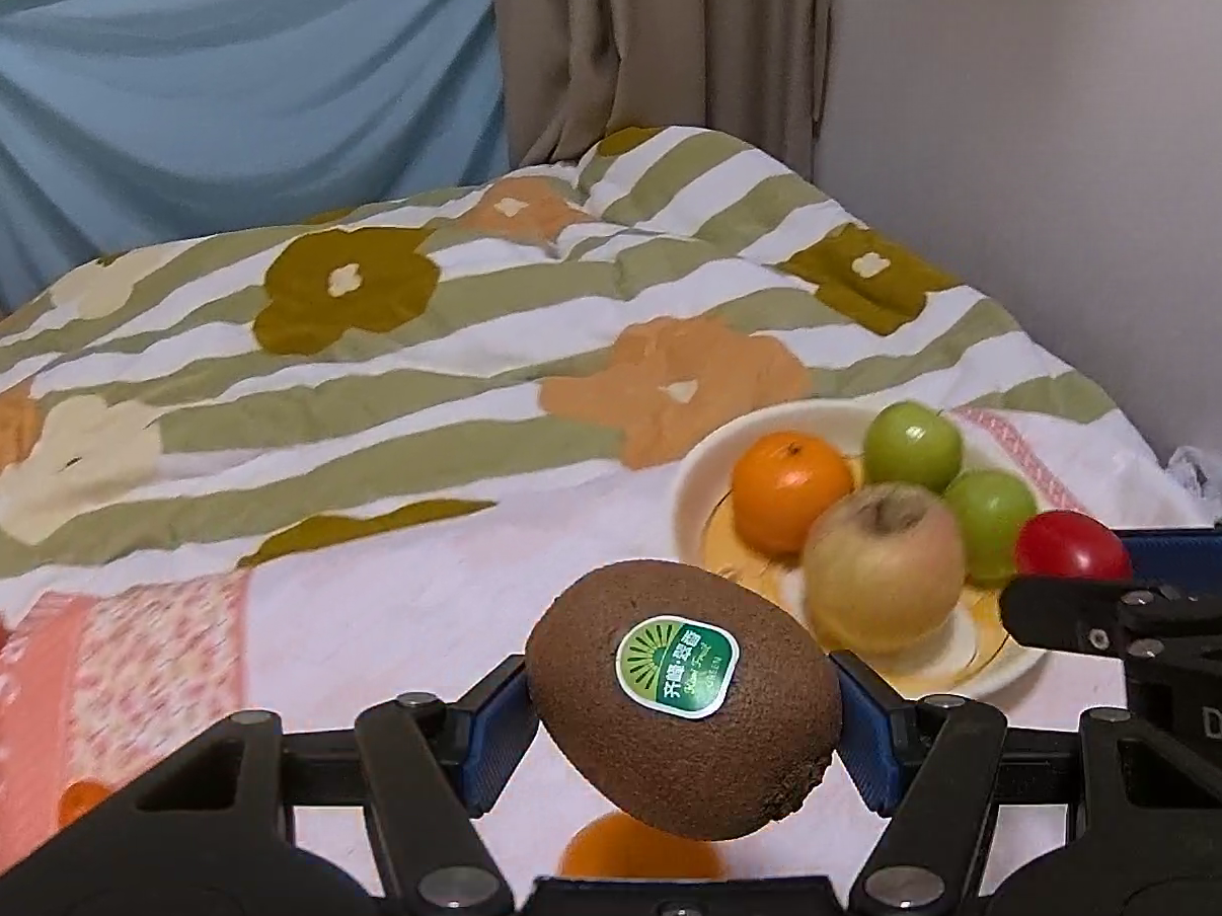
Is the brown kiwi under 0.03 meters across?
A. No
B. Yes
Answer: A
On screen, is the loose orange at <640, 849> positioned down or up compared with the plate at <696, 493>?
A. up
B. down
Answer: B
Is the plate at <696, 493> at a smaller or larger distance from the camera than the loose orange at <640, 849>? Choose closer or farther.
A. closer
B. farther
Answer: B
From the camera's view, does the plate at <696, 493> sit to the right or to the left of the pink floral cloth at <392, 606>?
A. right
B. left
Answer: A
